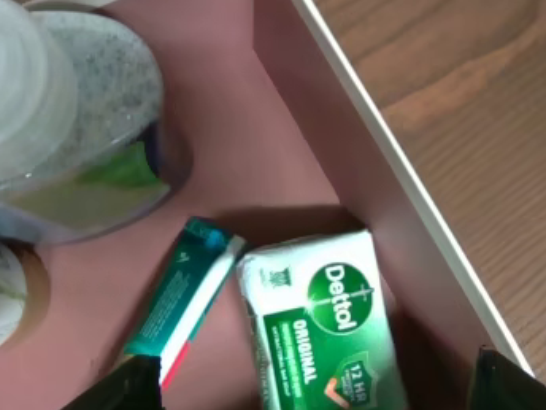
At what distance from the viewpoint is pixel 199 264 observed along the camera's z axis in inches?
8.60

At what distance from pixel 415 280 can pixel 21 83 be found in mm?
144

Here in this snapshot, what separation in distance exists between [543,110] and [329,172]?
0.390 feet

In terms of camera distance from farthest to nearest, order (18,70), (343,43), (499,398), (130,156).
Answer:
(343,43)
(130,156)
(18,70)
(499,398)

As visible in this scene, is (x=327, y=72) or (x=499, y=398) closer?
(x=499, y=398)

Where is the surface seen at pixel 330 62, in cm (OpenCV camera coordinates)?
(1.8, -4.5, 16.1)

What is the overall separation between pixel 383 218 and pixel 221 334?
8.9cm

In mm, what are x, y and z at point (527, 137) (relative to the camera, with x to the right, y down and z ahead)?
(128, -34, 251)

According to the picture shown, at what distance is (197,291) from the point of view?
0.703 ft

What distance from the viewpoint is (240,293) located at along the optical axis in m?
0.230

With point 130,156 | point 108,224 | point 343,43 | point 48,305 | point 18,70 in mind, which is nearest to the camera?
point 18,70

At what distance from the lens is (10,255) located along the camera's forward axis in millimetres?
191

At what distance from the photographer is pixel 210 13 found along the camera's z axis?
7.91 inches

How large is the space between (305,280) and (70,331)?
0.103 m

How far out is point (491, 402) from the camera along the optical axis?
0.234 ft

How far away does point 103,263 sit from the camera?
230 millimetres

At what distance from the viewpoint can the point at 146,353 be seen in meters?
0.207

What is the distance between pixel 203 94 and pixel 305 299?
108mm

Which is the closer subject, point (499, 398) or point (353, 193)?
point (499, 398)

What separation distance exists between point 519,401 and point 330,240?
0.142m

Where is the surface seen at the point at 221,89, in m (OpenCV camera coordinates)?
(-0.024, -0.054, 0.245)

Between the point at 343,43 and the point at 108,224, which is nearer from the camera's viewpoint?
the point at 108,224

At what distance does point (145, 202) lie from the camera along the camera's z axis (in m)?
0.204
